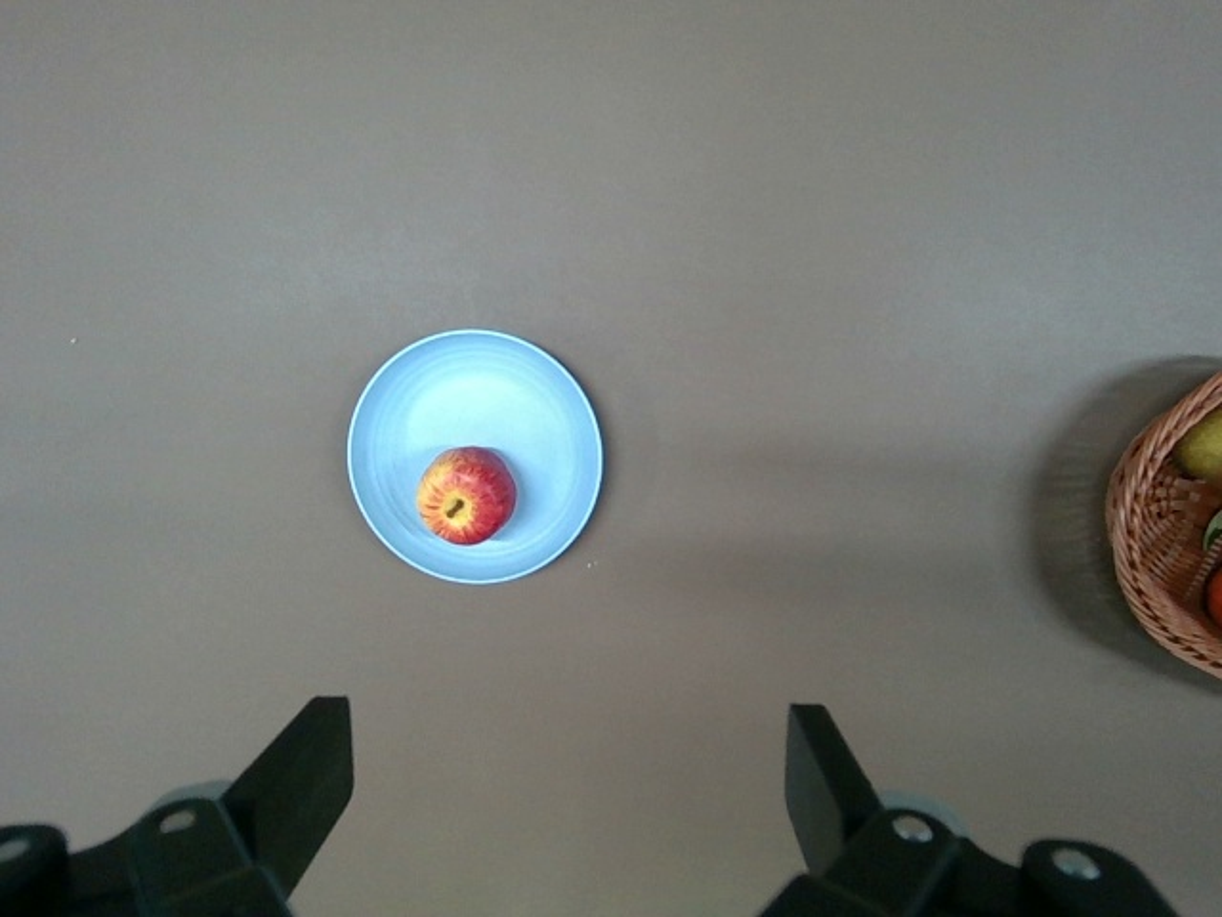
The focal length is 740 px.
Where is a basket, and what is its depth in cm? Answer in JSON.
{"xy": [1159, 511], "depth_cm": 56.7}
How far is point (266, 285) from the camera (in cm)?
58.3
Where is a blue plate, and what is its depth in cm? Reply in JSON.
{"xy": [485, 390], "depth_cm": 58.4}
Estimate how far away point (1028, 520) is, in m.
0.592
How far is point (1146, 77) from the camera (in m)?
0.544
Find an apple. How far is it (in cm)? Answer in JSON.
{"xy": [468, 491], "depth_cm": 53.6}
